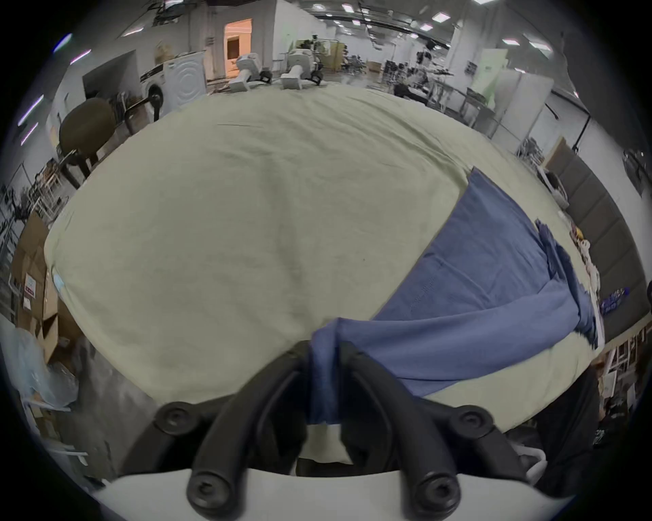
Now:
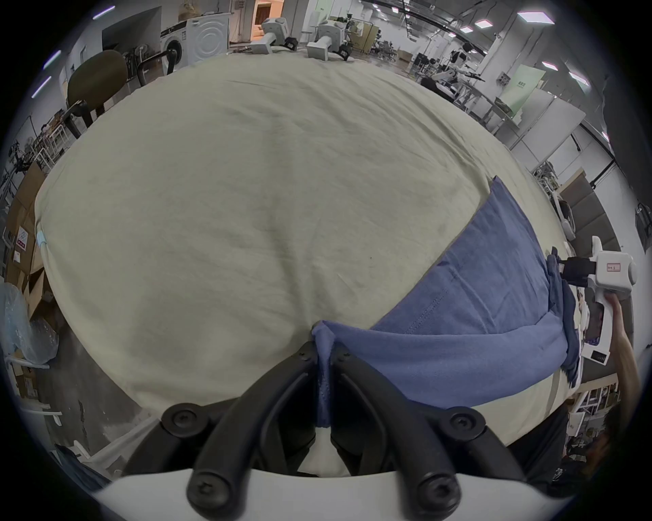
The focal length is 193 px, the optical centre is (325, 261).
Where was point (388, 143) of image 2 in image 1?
[368, 161]
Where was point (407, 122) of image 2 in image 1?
[382, 137]
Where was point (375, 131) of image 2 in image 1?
[354, 152]
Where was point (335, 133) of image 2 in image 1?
[320, 162]
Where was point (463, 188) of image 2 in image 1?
[441, 186]
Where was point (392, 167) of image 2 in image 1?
[373, 182]
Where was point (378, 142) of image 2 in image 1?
[358, 162]
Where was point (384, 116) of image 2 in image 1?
[360, 136]
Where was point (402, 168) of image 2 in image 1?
[382, 181]
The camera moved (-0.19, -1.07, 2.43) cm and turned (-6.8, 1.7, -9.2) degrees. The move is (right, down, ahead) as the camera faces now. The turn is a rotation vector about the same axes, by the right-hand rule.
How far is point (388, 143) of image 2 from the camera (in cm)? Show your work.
Same point in image 1: (368, 161)
Lens distortion: too large to triangulate
Depth by eye: about 18.8 cm
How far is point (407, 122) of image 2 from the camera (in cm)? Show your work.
Same point in image 1: (382, 137)
Lens distortion: too large to triangulate
Depth by eye: about 23.8 cm
